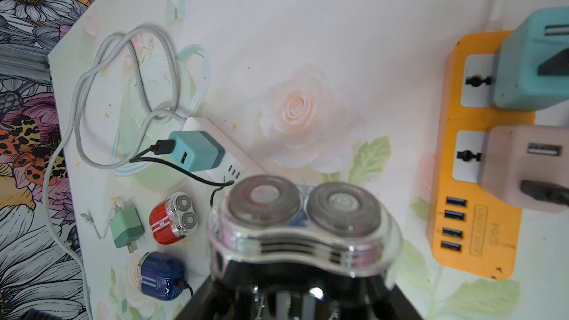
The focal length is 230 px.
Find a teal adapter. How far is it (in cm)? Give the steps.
Pixel: (197, 154)
Endpoints: (196, 130), (197, 171)
Span in pixels = √((197 − 196)² + (171 − 130)²) = 41 px
Actual span ≈ 4.4 cm
Distance from the camera = focal length × actual span ÷ span in pixels = 230 × 4.4 ÷ 41 = 24.7 cm
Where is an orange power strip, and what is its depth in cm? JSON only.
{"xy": [473, 223], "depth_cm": 16.4}
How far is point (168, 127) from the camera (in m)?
0.341
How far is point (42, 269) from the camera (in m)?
0.458
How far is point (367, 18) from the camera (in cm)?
22.0
